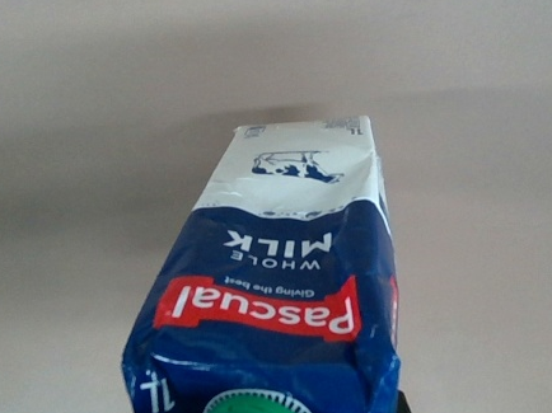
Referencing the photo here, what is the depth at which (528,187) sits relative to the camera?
400 millimetres

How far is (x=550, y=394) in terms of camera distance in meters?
0.502

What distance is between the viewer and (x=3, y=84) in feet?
1.311

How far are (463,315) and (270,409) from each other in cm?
40.6

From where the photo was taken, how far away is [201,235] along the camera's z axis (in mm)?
173

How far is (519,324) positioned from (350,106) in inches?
10.98

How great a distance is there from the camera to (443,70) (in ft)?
1.200

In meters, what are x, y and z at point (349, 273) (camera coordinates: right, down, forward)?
(0.022, 0.020, 0.146)

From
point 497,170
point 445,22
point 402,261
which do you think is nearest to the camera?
point 445,22

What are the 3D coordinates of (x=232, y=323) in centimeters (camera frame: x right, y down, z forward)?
(-1.1, 3.0, 12.7)

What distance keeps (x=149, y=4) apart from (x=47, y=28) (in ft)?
0.261

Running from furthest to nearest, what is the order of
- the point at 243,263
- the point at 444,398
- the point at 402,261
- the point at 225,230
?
the point at 444,398 > the point at 402,261 > the point at 225,230 > the point at 243,263

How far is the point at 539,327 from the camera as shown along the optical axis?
0.464 metres

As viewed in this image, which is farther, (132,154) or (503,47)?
(132,154)

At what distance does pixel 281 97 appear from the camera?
385 mm

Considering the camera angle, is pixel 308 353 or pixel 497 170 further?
pixel 497 170

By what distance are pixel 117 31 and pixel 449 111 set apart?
25.6 cm

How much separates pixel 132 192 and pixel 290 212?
27.8 centimetres

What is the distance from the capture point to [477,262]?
1.432 feet

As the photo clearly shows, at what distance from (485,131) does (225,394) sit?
1.115ft

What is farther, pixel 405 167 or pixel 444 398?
pixel 444 398

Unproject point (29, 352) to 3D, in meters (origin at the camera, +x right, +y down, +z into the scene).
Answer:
(-0.258, 0.155, 0.527)

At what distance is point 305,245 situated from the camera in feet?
0.534
